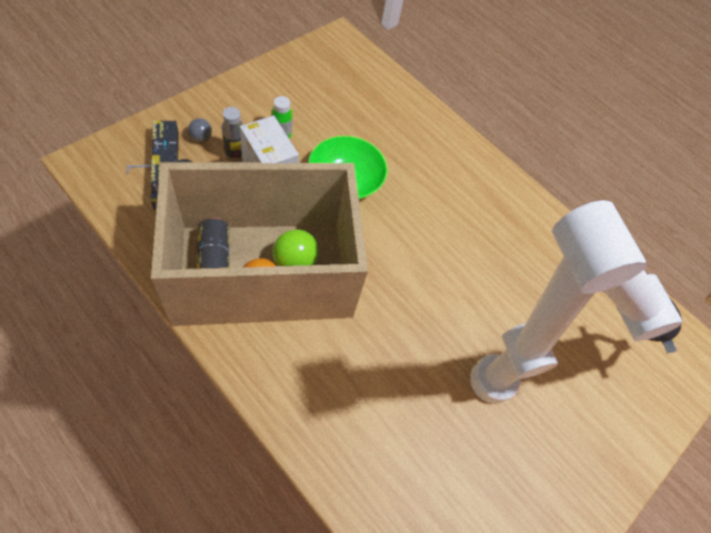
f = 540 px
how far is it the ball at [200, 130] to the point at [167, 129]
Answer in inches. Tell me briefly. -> Roughly 2.5 in in a straight line.
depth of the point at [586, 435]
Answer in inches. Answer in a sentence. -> The depth is 34.7 in.
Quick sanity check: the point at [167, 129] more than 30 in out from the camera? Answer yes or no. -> yes
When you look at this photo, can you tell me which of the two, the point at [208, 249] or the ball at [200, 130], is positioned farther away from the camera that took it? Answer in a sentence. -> The ball at [200, 130] is the more distant one.
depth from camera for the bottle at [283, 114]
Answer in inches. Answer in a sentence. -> It's about 40.9 in away.
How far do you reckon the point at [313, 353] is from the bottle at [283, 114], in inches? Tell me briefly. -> Somewhere around 18.4 in.
